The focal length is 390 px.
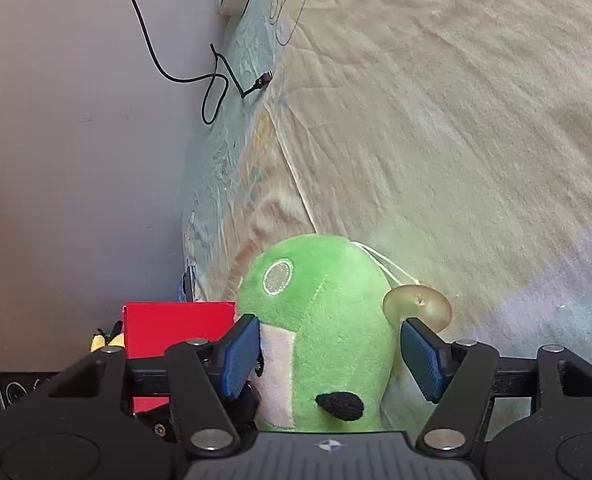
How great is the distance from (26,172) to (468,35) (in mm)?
825

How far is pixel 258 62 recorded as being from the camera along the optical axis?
39.8 cm

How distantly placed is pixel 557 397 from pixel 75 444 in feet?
0.287

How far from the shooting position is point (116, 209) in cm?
82.6

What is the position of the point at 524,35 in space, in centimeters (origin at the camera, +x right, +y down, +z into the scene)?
(8.0, -7.3, 11.0)

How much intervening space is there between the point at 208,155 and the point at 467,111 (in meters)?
0.524

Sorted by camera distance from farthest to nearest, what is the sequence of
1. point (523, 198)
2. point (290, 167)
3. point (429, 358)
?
1. point (290, 167)
2. point (523, 198)
3. point (429, 358)

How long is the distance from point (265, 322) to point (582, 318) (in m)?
0.105

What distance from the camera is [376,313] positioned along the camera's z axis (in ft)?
0.434

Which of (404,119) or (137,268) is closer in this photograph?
(404,119)

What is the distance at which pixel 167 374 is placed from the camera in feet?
0.279

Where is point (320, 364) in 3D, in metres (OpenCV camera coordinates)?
(0.007, 0.041, 0.126)

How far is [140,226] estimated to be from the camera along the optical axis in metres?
0.889

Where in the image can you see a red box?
(171, 323)

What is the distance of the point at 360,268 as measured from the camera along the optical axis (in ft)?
0.450

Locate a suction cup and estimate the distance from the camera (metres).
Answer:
(419, 305), 0.132 metres

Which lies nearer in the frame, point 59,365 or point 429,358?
point 429,358

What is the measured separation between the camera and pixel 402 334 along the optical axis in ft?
0.403

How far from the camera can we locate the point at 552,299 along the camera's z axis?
0.106m
